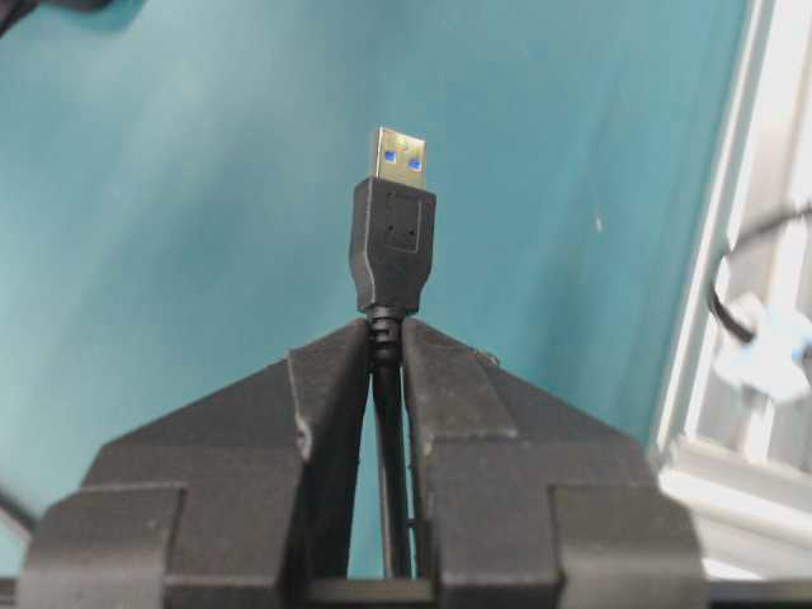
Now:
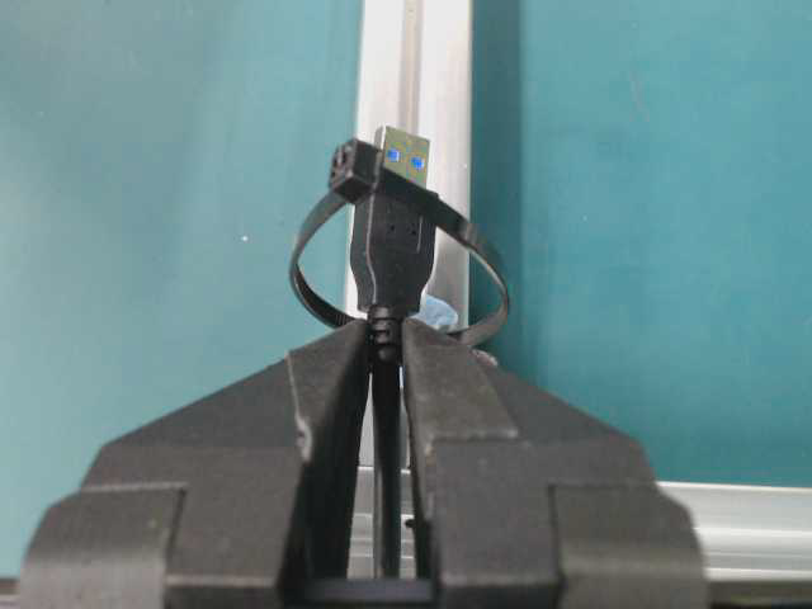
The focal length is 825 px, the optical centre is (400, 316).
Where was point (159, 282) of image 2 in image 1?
[519, 244]
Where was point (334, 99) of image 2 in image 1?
[702, 113]
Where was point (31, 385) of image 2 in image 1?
hidden
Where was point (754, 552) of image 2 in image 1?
out of view
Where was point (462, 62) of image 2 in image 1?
out of view
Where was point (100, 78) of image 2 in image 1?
[493, 53]
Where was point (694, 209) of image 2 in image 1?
out of view
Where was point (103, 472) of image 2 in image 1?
on the gripper
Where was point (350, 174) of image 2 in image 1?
moved
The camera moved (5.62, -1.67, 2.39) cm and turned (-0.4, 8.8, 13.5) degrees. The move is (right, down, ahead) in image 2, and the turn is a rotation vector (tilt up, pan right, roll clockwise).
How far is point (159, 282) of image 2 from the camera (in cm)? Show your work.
Match in image 1: (519, 244)
Lens distortion: small
Corrected for the turn = (519, 244) rotated by (0.4, -8.8, -13.5) degrees = (372, 228)
Parallax in x = 372 − 159 = 213 px
Pixels from centre = 372 − 400 = -28 px
Depth = (focal length × move right − pixels from centre × move ahead) ÷ parallax = (825 × 5.62 − (-28) × 2.39) ÷ 213 = (4636.5 − (-66.92)) ÷ 213 = 4703.42 ÷ 213 = 22.1 cm
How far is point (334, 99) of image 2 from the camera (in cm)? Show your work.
Match in image 1: (702, 113)
Lens distortion: small
Corrected for the turn = (702, 113) rotated by (0.4, -8.8, -13.5) degrees = (513, 67)
Parallax in x = 513 − 334 = 179 px
Pixels from centre = 513 − 400 = 113 px
Depth = (focal length × move right − pixels from centre × move ahead) ÷ parallax = (825 × 5.62 − 113 × 2.39) ÷ 179 = (4636.5 − 270.07) ÷ 179 = 4366.43 ÷ 179 = 24.4 cm
